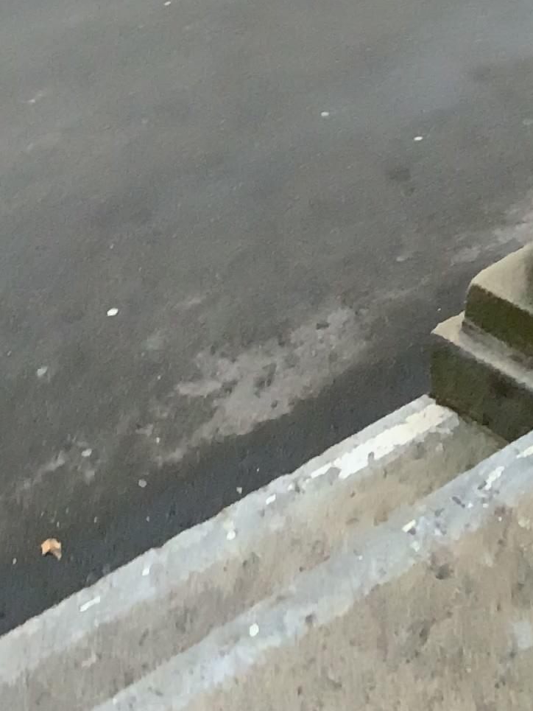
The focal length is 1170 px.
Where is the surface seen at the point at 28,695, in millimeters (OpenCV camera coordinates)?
(-364, 521, 1785)

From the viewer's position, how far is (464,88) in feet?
12.2

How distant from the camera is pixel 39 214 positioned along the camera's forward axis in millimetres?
3169

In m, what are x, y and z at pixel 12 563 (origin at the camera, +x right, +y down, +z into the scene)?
(-0.45, 0.37, 2.06)

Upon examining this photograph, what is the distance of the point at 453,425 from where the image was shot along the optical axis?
2229mm

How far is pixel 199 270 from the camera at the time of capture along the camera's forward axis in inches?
114

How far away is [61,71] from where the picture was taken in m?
4.05

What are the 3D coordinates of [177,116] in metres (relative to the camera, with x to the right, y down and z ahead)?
(-0.28, -0.76, 3.69)

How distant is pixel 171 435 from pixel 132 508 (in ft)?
0.74

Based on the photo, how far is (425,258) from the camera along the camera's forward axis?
2.88 metres

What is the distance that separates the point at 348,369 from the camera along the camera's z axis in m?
2.50

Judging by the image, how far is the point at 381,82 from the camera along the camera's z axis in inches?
150

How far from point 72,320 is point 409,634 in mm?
1363

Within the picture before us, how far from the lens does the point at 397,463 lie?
215 cm

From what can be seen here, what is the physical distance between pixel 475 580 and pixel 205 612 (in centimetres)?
45
